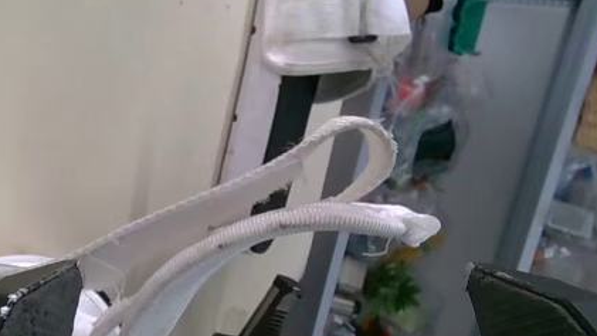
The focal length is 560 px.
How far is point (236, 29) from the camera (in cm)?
29.7
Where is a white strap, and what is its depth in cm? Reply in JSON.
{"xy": [342, 14], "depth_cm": 29.8}
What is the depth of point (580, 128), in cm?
127.6
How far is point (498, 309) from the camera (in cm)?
9.3
